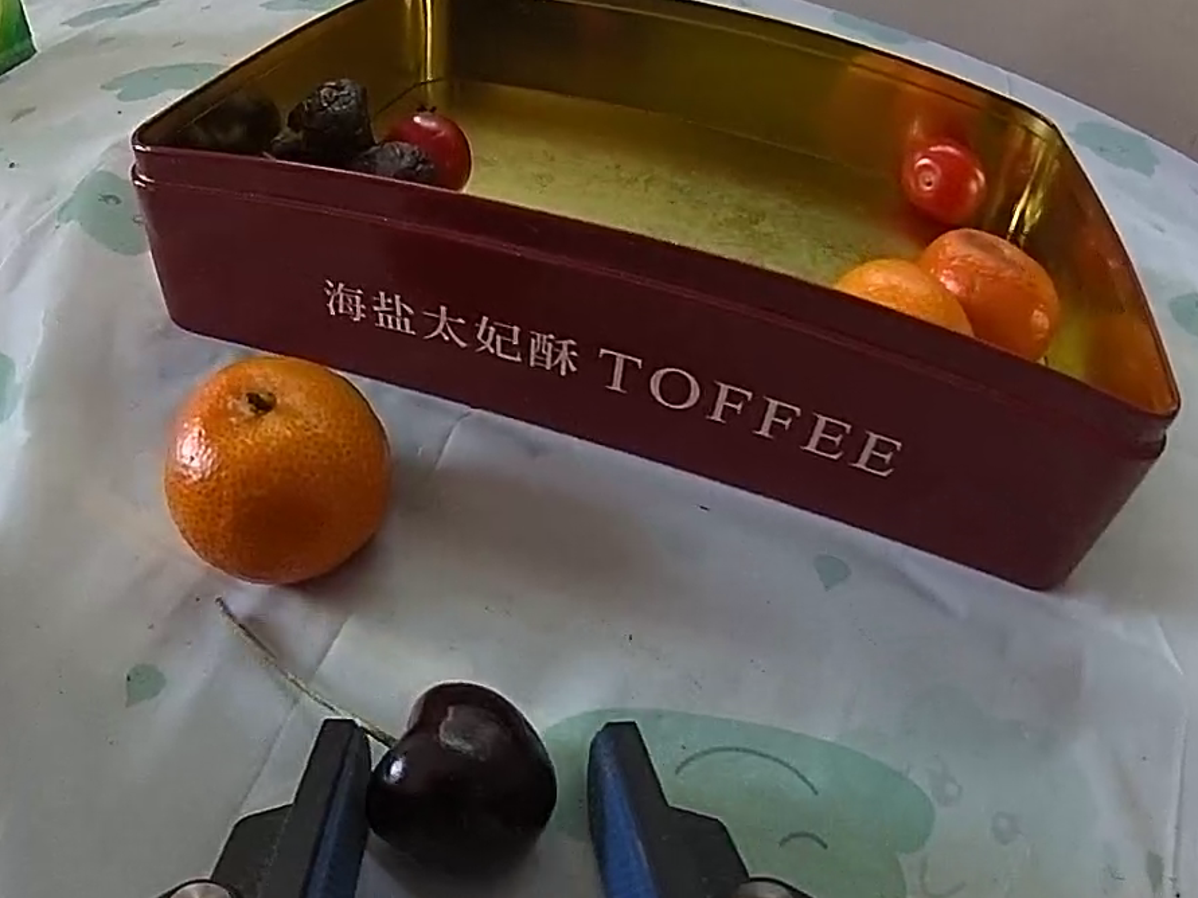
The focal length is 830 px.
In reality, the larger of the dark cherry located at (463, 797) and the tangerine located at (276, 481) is the tangerine.
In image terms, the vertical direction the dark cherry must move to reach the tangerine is up.
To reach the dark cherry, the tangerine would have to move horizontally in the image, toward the right.
